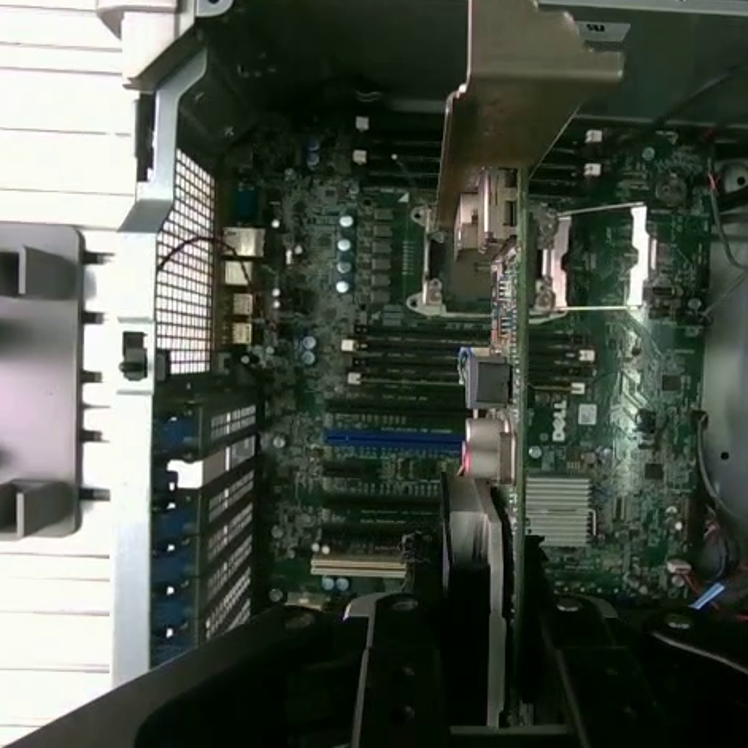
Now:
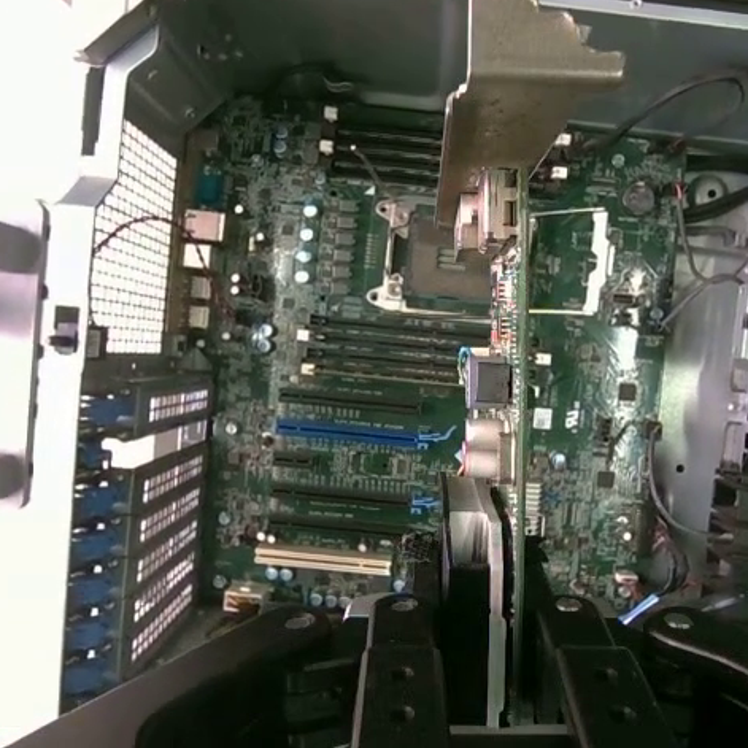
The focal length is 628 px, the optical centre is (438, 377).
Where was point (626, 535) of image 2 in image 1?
[677, 525]
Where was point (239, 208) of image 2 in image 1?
[275, 223]
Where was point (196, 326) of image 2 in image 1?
[239, 342]
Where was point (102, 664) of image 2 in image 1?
hidden
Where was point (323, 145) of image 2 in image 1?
[356, 155]
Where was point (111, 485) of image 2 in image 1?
[179, 506]
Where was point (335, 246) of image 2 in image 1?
[373, 255]
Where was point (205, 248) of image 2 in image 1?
[247, 265]
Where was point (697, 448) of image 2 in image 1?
[741, 435]
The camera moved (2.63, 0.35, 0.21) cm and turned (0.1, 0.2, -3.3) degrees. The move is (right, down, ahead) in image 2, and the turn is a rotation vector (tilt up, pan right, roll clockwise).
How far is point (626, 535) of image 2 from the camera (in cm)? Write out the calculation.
Same point in image 1: (677, 525)
Lens distortion: small
Without the rotation = (677, 525) rotated by (-0.1, -0.2, 3.3) degrees = (666, 539)
Parallax in x = 666 - 626 = 40 px
Pixels from centre = 666 - 438 = 228 px
Depth = (focal length × move right - pixels from centre × move ahead) / parallax = (628 × 2.63 - 228 × 0.21) / 40 = (1651.64 - 47.88) / 40 = 1603.76 / 40 = 40.1 cm
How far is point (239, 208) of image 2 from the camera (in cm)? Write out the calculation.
Same point in image 1: (275, 223)
Lens distortion: small
Without the rotation = (275, 223) rotated by (-0.1, -0.2, 3.3) degrees = (282, 215)
Parallax in x = 282 - 239 = 43 px
Pixels from centre = 282 - 438 = -156 px
Depth = (focal length × move right - pixels from centre × move ahead) / parallax = (628 × 2.63 - (-156) × 0.21) / 43 = (1651.64 - (-32.76)) / 43 = 1684.4 / 43 = 39.2 cm
